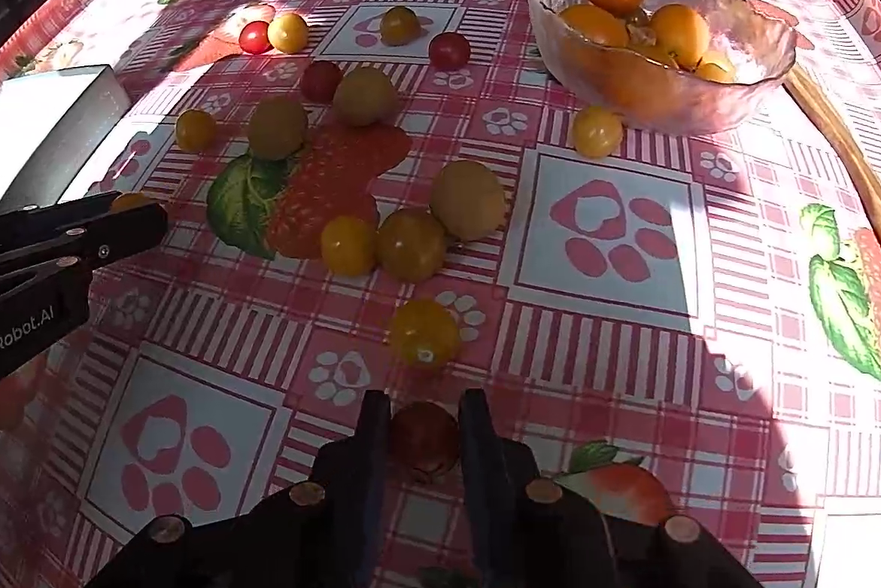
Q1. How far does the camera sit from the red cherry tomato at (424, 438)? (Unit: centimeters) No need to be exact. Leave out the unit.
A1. 11

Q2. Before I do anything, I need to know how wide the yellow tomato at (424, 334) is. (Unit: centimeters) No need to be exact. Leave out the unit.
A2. 2

